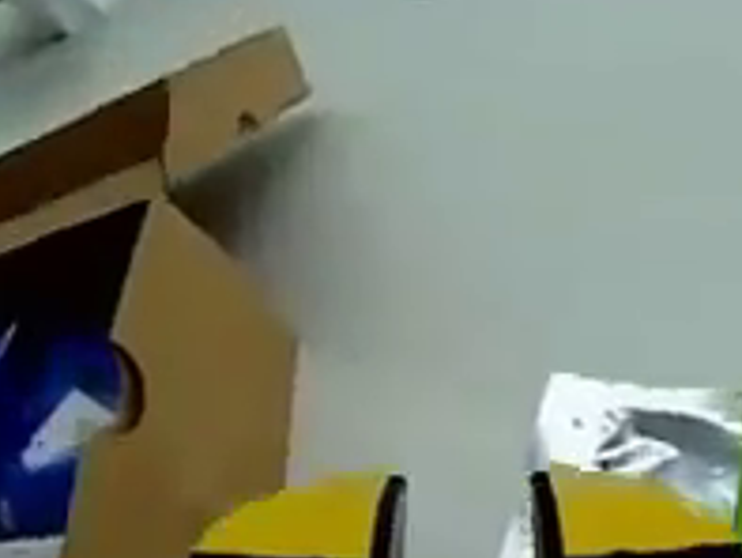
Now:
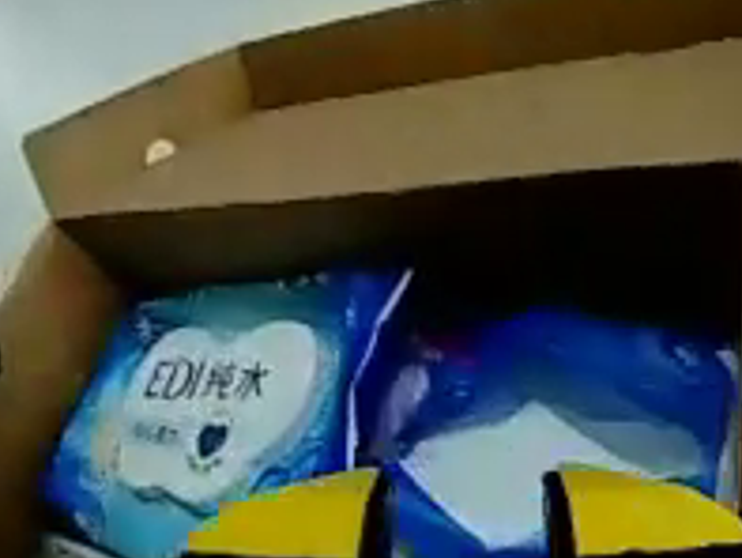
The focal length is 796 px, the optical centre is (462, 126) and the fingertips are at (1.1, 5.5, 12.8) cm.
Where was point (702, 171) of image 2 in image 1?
[121, 220]
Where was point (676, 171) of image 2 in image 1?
[109, 223]
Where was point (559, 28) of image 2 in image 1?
[119, 145]
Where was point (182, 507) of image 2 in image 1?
out of view
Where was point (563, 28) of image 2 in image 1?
[120, 145]
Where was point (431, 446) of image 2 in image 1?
[38, 439]
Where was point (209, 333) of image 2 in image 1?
out of view
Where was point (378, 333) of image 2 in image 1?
out of view
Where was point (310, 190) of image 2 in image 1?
out of view
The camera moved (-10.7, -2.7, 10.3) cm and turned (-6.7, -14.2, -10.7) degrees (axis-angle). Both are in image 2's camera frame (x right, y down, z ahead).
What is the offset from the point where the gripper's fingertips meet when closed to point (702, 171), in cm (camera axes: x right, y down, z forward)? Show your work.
Same point in image 1: (121, 220)
Lens distortion: too large to triangulate
Depth by eye ≈ 17.9 cm
Right of the camera ≈ 5.6 cm
Down from the camera ≈ 1.0 cm
Offset = (right, down, depth) - fingertips = (5.6, 1.0, 17.9) - (1.1, 5.5, 12.8) = (4.5, -4.5, 5.1) cm
Between the fingers? no
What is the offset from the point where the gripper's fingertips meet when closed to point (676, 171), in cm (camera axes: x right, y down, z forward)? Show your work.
Same point in image 1: (109, 223)
Lens distortion: too large to triangulate
Depth by eye ≈ 18.2 cm
Right of the camera = (x - centre x) * depth / focal length = (676 - 462) * 18.2 / 796 = 4.9 cm
Down from the camera = (y - centre y) * depth / focal length = (171 - 126) * 18.2 / 796 = 1.0 cm
Offset = (right, down, depth) - fingertips = (4.9, 1.0, 18.2) - (1.1, 5.5, 12.8) = (3.8, -4.5, 5.4) cm
Between the fingers? no
